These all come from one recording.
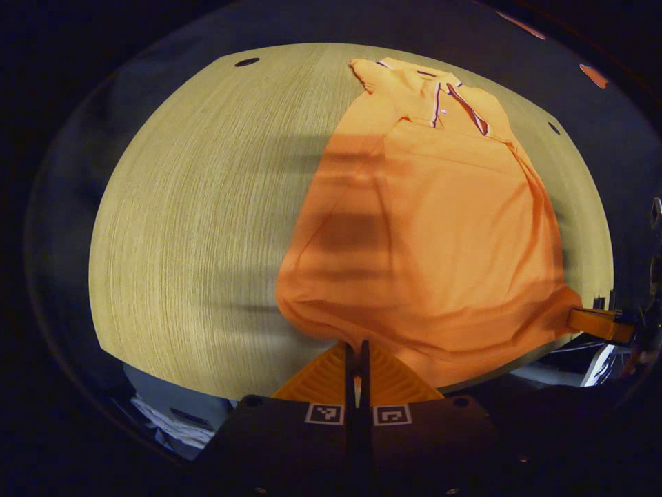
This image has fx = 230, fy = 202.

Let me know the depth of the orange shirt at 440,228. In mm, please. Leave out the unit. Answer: 213
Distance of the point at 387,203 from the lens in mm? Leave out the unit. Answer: 216
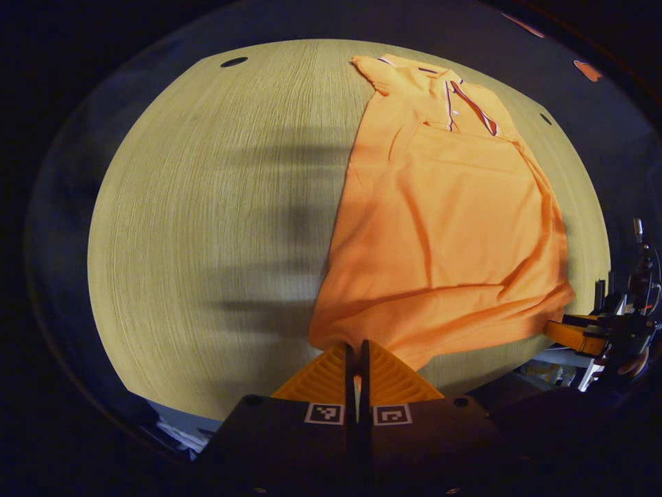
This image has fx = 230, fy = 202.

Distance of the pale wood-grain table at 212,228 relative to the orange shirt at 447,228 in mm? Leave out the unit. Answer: 243
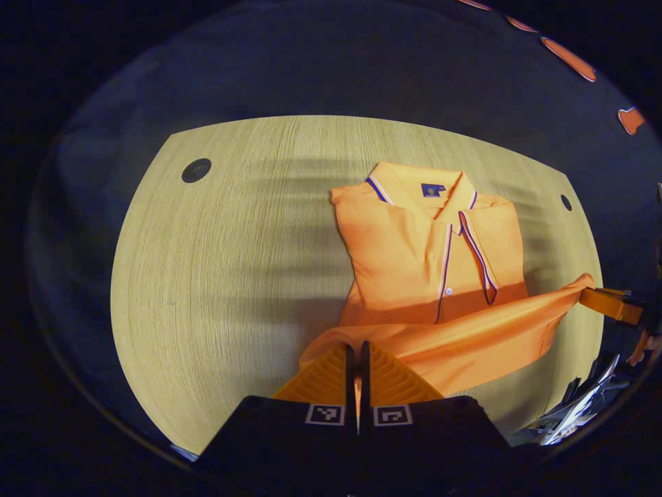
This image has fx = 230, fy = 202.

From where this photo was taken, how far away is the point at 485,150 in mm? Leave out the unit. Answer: 360
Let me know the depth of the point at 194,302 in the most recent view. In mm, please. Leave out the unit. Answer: 255
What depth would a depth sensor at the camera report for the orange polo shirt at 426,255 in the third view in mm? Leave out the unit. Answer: 267
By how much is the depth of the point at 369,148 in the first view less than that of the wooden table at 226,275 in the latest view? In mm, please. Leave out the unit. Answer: 38
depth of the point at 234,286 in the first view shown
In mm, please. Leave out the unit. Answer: 207
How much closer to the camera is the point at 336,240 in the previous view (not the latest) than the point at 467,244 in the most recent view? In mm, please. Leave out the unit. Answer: 73
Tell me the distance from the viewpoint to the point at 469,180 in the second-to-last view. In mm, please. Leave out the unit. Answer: 218
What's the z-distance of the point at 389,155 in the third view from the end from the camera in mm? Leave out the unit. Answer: 228
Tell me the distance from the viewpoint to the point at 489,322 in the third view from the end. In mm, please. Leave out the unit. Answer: 191
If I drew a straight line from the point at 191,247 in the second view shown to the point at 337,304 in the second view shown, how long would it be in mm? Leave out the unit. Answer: 163
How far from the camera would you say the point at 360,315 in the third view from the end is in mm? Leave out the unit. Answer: 190
